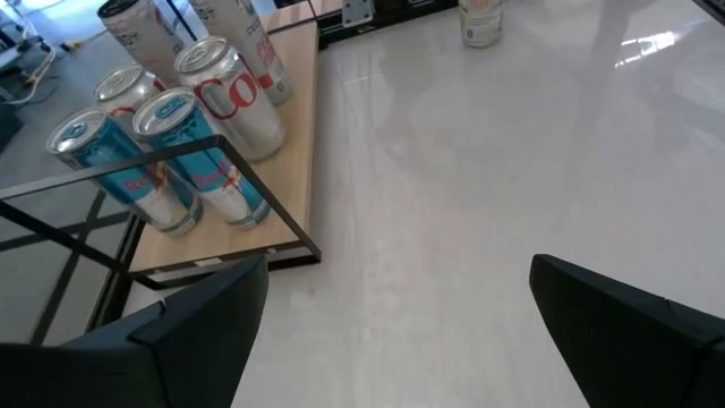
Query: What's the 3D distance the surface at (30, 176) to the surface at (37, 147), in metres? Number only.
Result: 0.291
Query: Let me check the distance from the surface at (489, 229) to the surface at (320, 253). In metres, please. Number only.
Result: 0.173
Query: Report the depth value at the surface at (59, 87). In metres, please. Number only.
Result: 2.805
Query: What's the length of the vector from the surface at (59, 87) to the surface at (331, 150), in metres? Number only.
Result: 3.400
